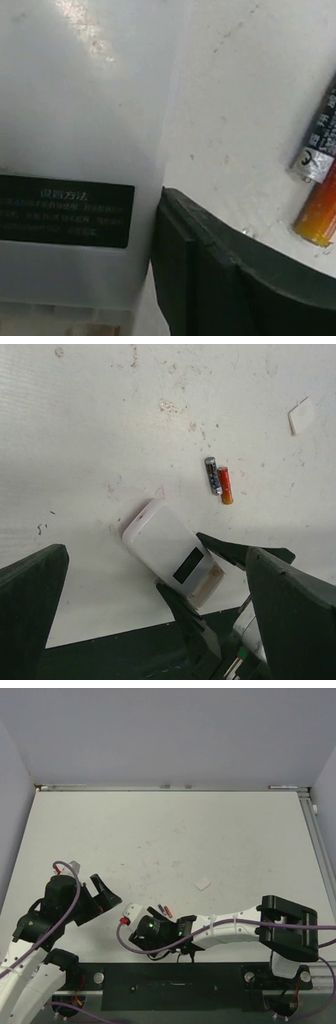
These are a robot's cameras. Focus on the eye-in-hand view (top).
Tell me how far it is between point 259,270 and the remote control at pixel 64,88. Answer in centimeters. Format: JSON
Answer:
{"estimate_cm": 6.1}
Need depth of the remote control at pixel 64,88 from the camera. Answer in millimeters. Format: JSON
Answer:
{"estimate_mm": 118}
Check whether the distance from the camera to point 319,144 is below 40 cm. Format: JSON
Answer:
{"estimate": true}
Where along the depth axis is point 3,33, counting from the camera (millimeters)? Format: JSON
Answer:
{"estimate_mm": 111}
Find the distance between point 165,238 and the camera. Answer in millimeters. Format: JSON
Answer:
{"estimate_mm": 132}
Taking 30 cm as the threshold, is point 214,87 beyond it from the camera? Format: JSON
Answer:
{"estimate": false}
